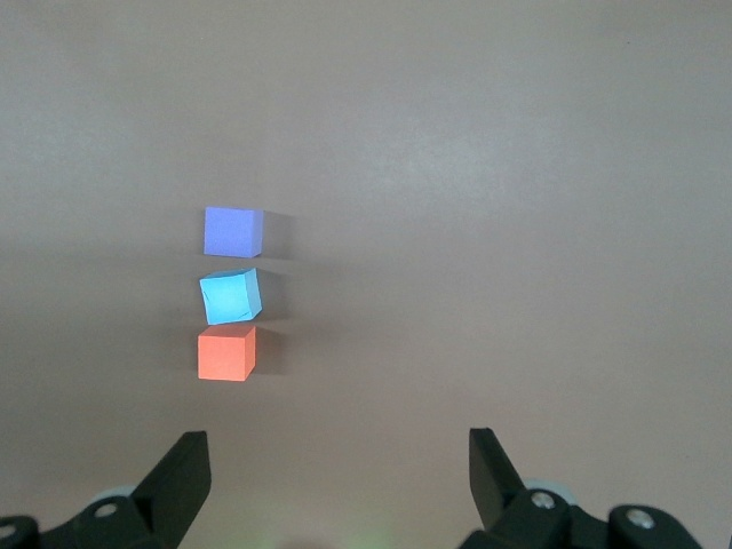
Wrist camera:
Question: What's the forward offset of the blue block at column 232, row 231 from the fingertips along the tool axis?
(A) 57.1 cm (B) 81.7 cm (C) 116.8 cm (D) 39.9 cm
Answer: D

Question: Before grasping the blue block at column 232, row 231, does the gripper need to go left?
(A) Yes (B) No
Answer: A

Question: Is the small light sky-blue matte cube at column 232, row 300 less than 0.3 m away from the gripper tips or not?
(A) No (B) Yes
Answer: A

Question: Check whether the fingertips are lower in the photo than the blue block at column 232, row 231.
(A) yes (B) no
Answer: A

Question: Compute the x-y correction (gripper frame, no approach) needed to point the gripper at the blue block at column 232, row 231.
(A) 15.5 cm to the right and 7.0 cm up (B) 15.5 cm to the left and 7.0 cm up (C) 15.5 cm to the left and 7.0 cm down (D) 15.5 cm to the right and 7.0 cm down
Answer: B

